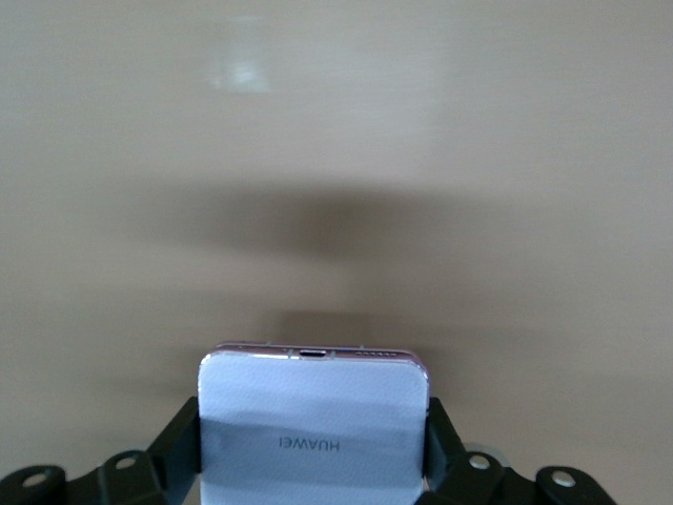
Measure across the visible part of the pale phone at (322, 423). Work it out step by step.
Real size ≈ 7.3 cm
Edge pixels: (201, 423), (424, 423)
Size in pixels = 424 - 201 = 223 px
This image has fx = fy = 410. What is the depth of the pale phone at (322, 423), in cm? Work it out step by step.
Depth = focal length * real size / size in pixels = 410 * 7.3 / 223 = 13.4 cm
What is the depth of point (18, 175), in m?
0.19
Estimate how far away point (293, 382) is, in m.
0.13
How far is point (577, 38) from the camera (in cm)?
16.7
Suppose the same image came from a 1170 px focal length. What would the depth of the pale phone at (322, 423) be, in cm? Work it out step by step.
Depth = focal length * real size / size in pixels = 1170 * 7.3 / 223 = 38.3 cm
